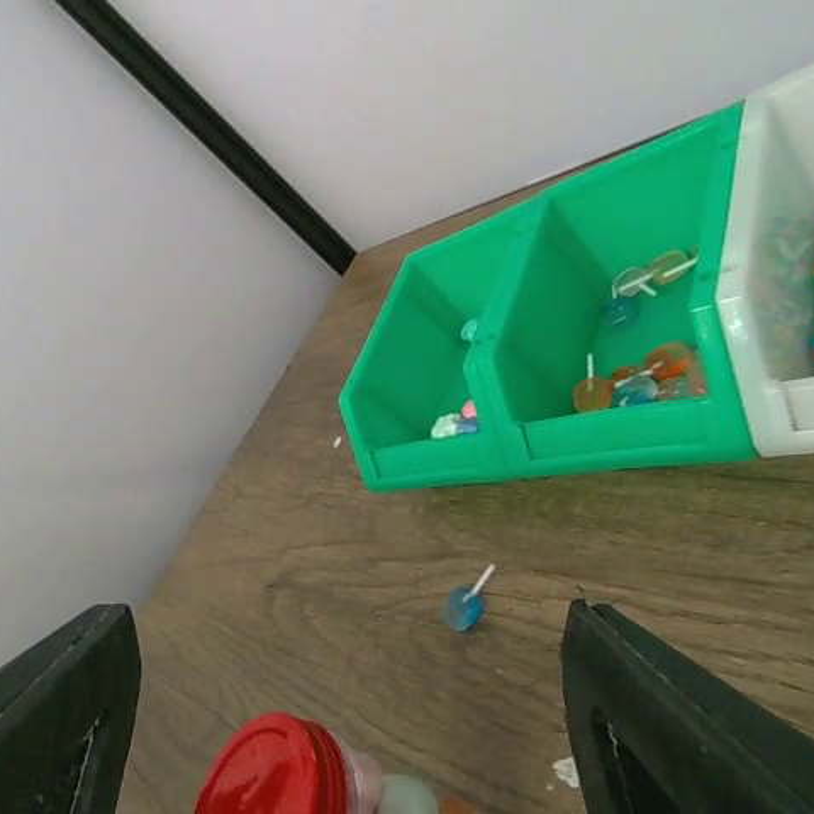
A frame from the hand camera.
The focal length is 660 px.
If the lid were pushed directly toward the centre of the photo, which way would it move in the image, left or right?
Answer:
right
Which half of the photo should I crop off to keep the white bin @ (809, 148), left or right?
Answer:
left
